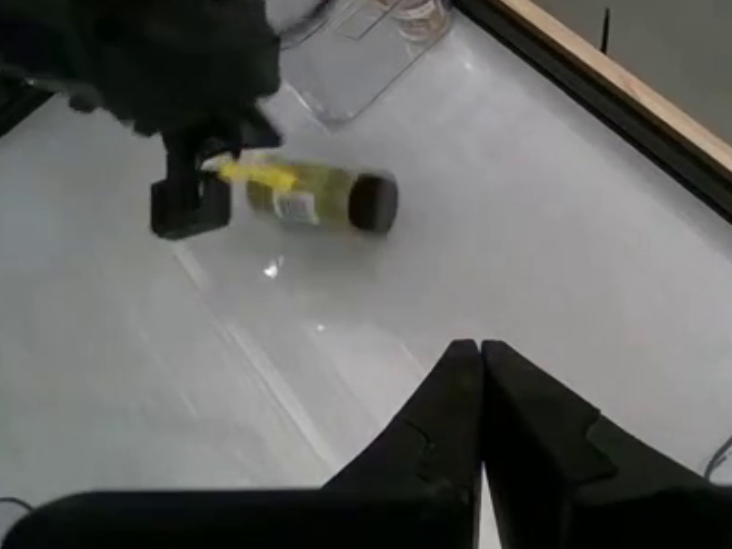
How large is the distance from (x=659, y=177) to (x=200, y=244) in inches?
13.98

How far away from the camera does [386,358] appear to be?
417mm

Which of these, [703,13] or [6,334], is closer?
[6,334]

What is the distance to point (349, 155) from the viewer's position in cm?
48.2

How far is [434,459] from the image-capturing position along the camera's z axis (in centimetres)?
6.2

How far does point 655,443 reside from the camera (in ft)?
1.134

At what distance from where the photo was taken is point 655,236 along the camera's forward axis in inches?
15.14

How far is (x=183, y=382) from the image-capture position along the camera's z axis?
0.460 m

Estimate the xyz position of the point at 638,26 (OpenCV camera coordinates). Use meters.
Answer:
(0.677, -0.615, 1.402)

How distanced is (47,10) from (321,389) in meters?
0.277

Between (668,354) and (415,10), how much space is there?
0.314m

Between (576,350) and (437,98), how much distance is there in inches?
8.98

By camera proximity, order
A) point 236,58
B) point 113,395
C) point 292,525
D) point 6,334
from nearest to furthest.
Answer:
point 292,525 → point 236,58 → point 113,395 → point 6,334

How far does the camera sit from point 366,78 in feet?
1.560

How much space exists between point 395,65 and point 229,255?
0.669 feet

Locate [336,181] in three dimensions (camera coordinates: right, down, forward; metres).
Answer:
(-0.019, -0.064, 0.414)

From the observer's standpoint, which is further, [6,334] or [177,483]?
[6,334]

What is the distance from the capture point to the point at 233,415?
43.9cm

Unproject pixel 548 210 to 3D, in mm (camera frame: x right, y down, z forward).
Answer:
(131, -45, 414)

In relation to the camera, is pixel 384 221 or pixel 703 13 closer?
pixel 384 221

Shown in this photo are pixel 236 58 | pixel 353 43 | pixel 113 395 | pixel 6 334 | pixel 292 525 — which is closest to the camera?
pixel 292 525

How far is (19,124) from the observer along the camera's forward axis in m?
0.614

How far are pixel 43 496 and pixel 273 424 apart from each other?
0.188 meters
